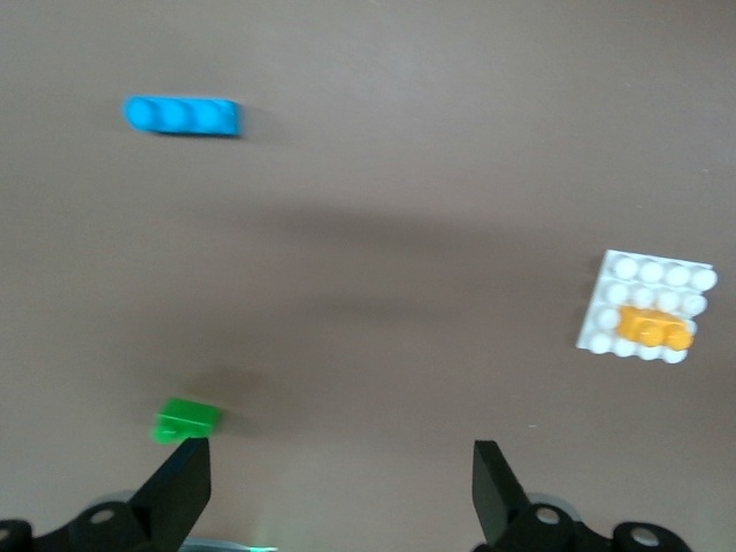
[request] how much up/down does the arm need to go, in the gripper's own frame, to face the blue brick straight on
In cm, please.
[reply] up: 19.8
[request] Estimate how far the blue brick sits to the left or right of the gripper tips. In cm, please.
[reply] left: 20.2
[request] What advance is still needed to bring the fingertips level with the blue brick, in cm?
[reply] 27.6
